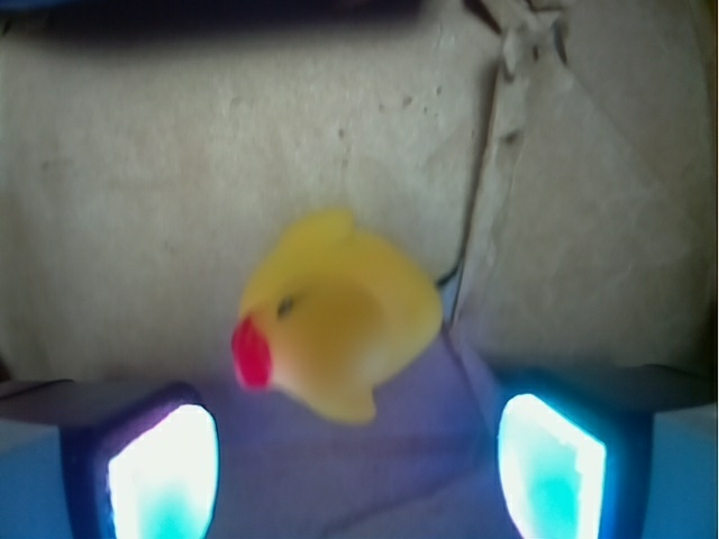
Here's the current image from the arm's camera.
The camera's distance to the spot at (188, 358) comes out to 7.2 centimetres.
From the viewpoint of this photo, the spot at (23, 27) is 6.1 centimetres away.
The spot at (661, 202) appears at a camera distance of 7.0 centimetres.
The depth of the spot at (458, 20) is 6.5 centimetres.
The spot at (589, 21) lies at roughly 6.4 centimetres from the camera.
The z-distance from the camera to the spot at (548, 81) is 6.6 centimetres.
